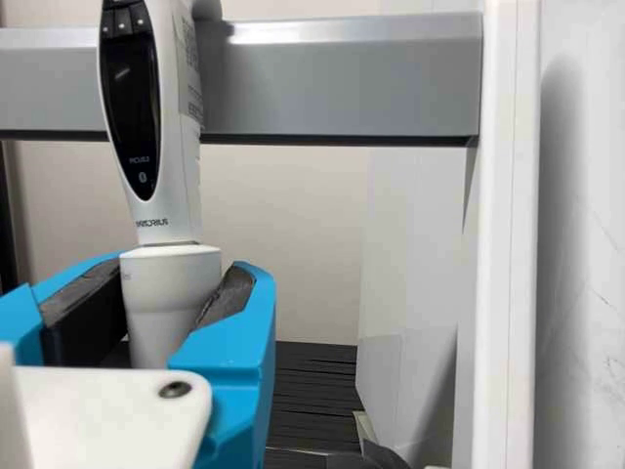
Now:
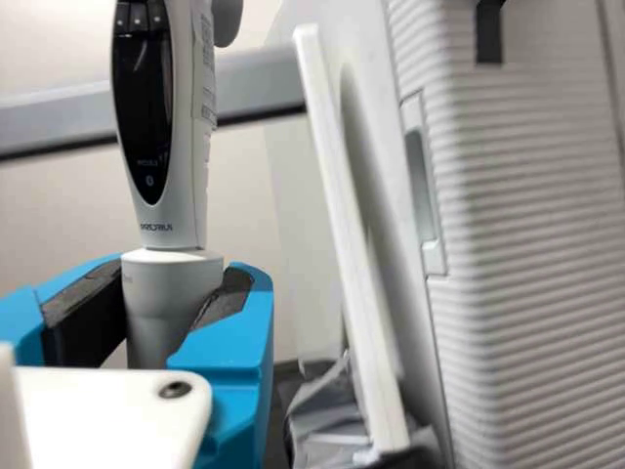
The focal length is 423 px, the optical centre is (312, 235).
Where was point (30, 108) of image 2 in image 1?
[28, 66]
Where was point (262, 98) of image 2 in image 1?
[397, 108]
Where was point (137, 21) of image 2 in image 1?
moved
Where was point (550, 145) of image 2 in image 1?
out of view
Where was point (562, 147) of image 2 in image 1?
out of view
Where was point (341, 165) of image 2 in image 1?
[521, 274]
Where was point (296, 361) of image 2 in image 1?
[354, 347]
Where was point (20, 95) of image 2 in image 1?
[15, 40]
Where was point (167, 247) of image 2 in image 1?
moved
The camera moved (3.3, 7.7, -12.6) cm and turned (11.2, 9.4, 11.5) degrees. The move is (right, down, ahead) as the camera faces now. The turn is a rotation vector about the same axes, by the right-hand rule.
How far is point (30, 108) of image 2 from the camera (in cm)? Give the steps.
Same point in image 1: (28, 66)
Lens distortion: too large to triangulate
Depth by eye ≈ 29.5 cm
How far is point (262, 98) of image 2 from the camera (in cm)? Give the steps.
Same point in image 1: (397, 108)
Lens distortion: small
Corrected for the turn = (397, 108) rotated by (-11.2, -9.4, -11.5) degrees = (307, 188)
Shift in y = 188 − 98 = 90 px
Pixels from centre = 188 − 235 = -47 px
Depth = (focal length × move down − pixels from centre × move ahead) / shift = (423 × 7.7 − (-47) × (-12.6)) / 90 = (3257.1 − 592.2) / 90 = 2664.9 / 90 = 29.6 cm
